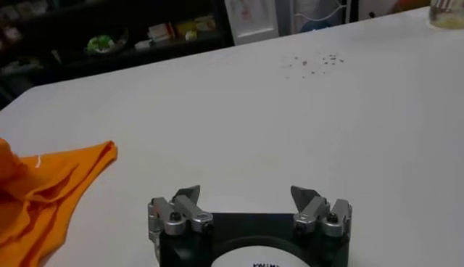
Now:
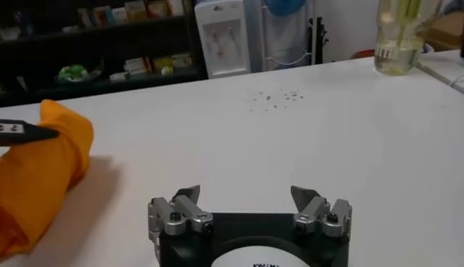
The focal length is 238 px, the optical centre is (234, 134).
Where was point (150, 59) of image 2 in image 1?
[173, 24]
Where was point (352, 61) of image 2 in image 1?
[400, 14]
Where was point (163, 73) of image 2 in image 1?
[187, 38]
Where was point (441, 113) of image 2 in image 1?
out of view
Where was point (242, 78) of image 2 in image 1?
[273, 42]
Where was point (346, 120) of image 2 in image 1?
[393, 86]
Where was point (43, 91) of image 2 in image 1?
[74, 65]
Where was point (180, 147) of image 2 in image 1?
[217, 119]
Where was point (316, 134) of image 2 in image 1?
[359, 102]
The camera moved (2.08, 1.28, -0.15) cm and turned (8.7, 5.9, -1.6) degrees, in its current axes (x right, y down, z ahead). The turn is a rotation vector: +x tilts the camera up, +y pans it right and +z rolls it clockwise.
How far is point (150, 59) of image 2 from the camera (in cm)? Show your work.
In image 1: (173, 24)
Lens distortion: small
Without the rotation = (173, 24) rotated by (-8.7, -5.9, 1.6) degrees = (153, 61)
Disparity in x = 153 − 150 = 3 px, too small to triangulate
Estimated depth ≈ 189.8 cm
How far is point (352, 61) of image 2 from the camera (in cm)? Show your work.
In image 1: (400, 14)
Lens distortion: small
Without the rotation = (400, 14) rotated by (-8.7, -5.9, 1.6) degrees = (360, 66)
Disparity in x = 360 − 352 = 8 px, too small to triangulate
Estimated depth ≈ 60.9 cm
